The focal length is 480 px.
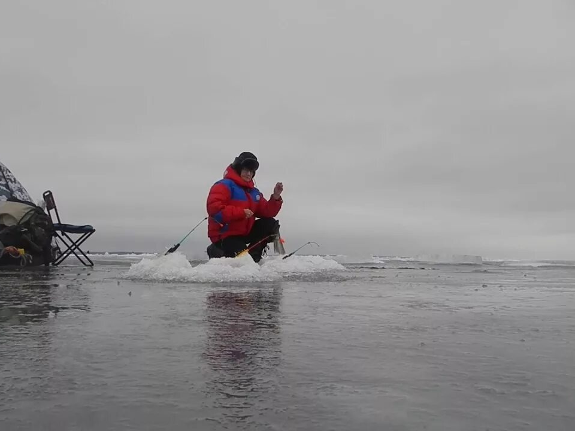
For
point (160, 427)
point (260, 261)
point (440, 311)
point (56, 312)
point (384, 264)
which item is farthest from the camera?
point (384, 264)

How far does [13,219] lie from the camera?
393 inches

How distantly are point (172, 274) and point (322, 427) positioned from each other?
6025 mm

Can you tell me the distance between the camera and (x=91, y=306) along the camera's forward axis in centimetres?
370

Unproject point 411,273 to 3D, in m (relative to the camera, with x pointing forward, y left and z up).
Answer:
(11.73, -2.96, -1.38)

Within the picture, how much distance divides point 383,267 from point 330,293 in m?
10.5

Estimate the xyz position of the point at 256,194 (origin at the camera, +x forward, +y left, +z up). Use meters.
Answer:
(9.01, 0.59, 0.39)

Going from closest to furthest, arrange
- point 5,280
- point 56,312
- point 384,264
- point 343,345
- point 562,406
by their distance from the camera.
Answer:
point 562,406 → point 343,345 → point 56,312 → point 5,280 → point 384,264

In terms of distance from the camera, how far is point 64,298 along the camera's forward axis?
13.6ft

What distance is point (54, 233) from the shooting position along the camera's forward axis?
36.5ft

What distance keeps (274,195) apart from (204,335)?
6455 mm

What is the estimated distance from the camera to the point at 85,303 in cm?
383

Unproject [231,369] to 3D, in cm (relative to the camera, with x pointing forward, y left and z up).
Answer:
(191, 22, -61)

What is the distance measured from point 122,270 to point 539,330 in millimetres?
8672

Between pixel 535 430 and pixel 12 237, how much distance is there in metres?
10.9

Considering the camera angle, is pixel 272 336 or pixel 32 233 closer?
pixel 272 336

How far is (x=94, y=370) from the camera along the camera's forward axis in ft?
5.96

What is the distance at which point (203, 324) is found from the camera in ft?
9.68

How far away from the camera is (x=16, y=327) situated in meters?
2.65

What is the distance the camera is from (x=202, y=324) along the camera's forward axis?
293 cm

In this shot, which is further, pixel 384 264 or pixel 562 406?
pixel 384 264

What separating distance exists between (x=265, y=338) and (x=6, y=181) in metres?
13.7

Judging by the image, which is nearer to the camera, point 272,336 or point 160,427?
point 160,427
